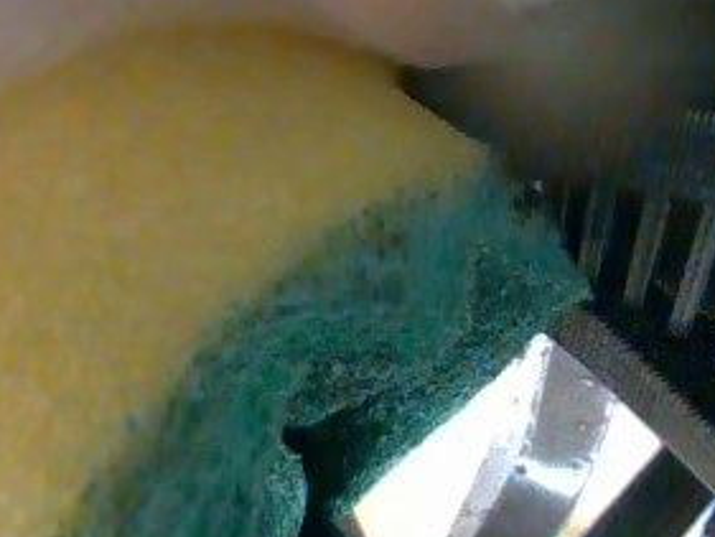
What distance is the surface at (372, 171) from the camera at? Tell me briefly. Looking through the camera, the surface at (372, 171) is about 7.2 centimetres away.
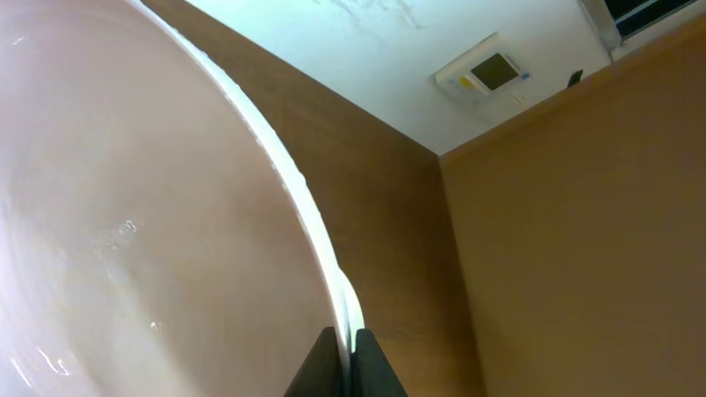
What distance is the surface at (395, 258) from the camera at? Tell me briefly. Looking through the camera, the surface at (395, 258) is about 64.9 centimetres away.
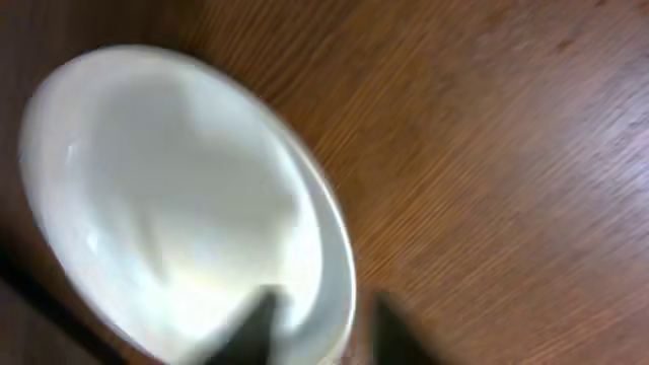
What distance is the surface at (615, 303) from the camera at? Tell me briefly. Looking through the camera, the surface at (615, 303) is about 16.0 centimetres away.
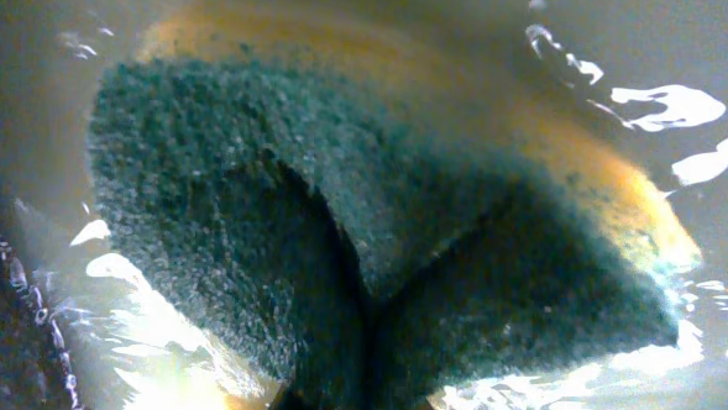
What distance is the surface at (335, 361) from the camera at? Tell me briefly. Looking through the camera, the surface at (335, 361) is about 7.4 centimetres away.
